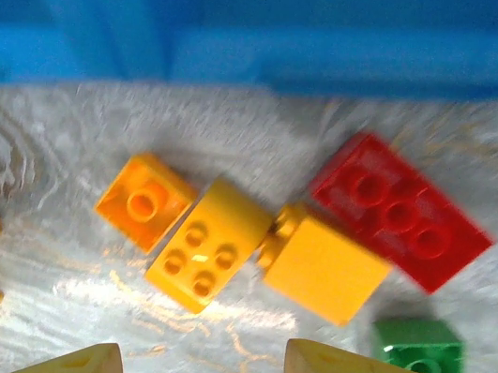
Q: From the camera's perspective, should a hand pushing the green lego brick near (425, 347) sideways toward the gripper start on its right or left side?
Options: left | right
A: right
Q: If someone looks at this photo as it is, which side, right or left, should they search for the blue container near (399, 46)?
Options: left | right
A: right
